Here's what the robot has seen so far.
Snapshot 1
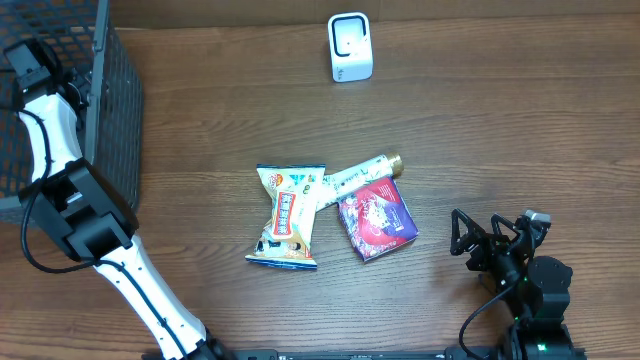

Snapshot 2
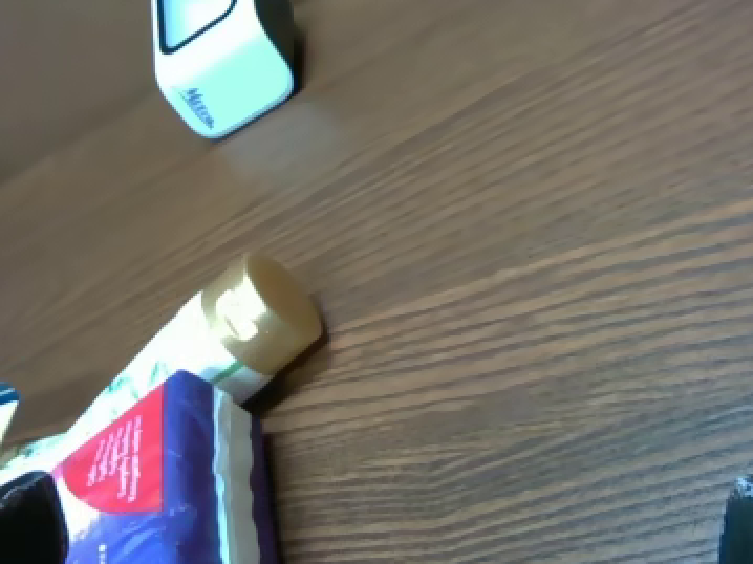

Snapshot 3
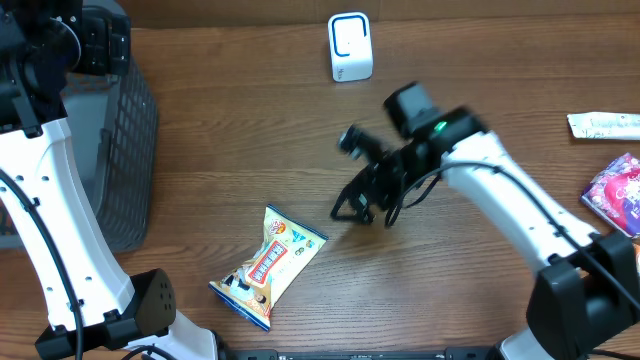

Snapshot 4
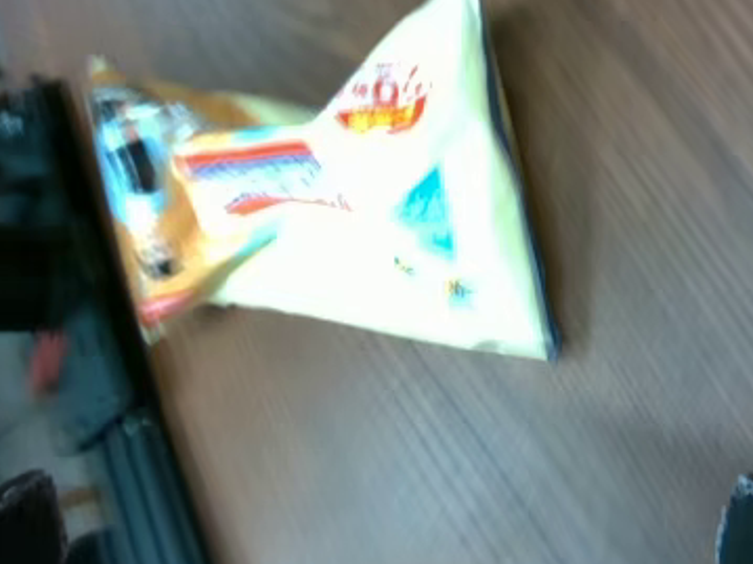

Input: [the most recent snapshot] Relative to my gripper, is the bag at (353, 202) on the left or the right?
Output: Left.
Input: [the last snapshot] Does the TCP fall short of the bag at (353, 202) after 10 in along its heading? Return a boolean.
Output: false
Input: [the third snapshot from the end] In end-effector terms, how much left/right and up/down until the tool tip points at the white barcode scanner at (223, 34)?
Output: Shift 4.4 in to the left and 0.8 in up.
